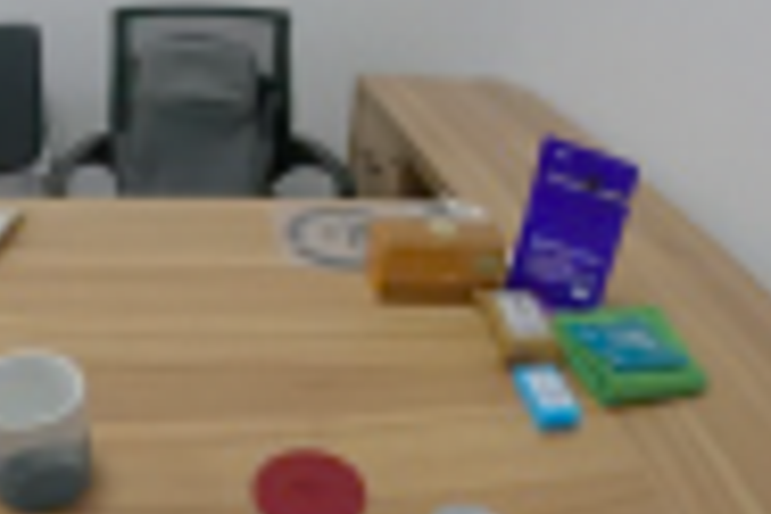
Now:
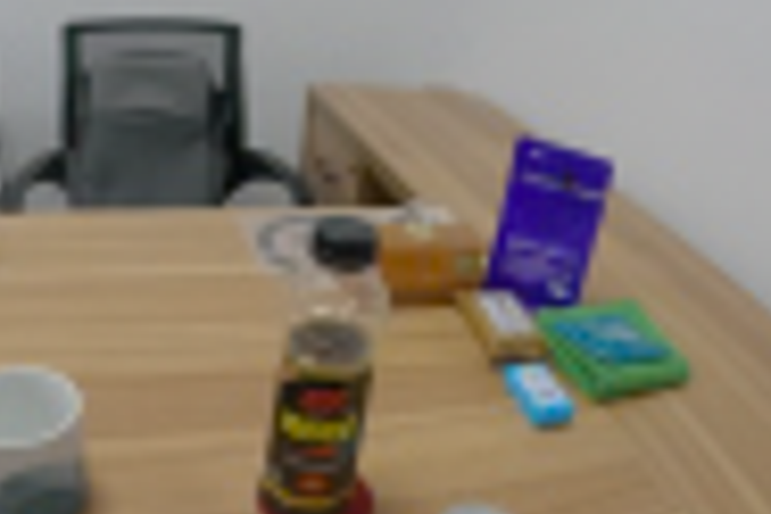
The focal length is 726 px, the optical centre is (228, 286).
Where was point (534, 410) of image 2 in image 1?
[541, 413]
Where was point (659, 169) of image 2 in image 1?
[696, 168]
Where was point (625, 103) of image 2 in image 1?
[667, 103]
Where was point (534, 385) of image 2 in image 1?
[542, 388]
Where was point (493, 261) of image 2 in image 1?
[517, 260]
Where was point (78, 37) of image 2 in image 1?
[128, 21]
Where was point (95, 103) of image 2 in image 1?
[143, 87]
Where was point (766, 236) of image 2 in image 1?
out of view
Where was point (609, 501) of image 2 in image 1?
[607, 510]
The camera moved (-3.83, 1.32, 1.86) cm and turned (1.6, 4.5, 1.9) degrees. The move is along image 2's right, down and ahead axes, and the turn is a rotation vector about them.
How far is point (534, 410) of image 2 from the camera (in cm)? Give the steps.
Match in image 1: (541, 413)
Lens distortion: too large to triangulate
Depth by eye ~ 63.2 cm
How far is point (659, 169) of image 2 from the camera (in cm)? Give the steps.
Match in image 1: (696, 168)
Lens distortion: too large to triangulate
Depth by eye ~ 115.9 cm
